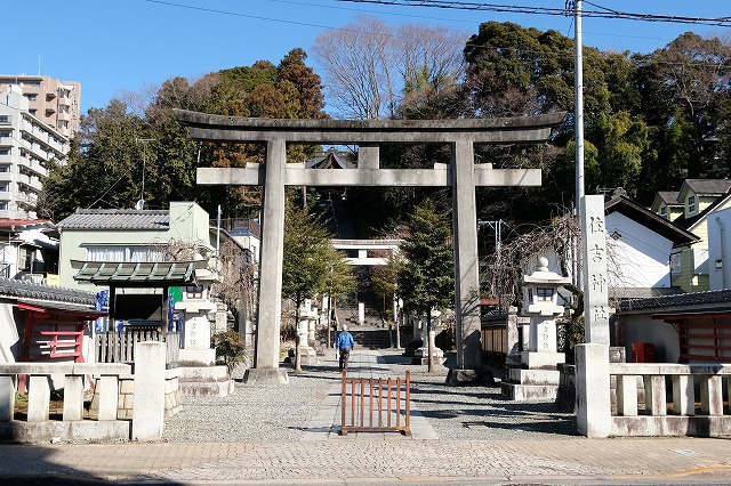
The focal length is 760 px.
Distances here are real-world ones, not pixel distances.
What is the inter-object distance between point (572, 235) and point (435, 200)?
3390 cm

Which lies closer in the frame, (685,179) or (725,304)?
(725,304)

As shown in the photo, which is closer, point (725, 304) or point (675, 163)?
point (725, 304)

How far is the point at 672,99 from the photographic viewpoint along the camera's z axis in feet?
168

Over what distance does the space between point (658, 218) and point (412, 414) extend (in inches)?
1003

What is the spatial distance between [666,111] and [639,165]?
586cm

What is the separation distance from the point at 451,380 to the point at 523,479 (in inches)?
481

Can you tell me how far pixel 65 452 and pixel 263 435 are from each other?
328 cm

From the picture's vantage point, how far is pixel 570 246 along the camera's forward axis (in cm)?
2139

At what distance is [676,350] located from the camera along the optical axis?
71.6 ft

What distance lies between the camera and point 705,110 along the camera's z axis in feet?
165

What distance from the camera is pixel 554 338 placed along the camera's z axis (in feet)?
62.1

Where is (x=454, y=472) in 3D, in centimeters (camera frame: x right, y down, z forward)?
(115, 300, 986)

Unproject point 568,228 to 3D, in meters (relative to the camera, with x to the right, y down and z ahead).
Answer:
(5.68, -0.40, 21.17)

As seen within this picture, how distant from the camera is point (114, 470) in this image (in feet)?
31.9

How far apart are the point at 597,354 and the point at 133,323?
20.5 meters

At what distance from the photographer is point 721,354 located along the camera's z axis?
61.6 ft

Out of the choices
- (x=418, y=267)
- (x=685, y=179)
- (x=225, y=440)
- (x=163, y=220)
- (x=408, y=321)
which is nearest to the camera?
(x=225, y=440)

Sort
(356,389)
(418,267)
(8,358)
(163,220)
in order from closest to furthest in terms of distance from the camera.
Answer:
(8,358) < (356,389) < (418,267) < (163,220)

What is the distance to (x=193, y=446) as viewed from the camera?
11.6m

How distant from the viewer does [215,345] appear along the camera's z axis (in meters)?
22.5

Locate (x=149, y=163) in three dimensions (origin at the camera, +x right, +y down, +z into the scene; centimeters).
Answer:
(-1439, -528, 5025)

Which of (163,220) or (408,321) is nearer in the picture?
(163,220)
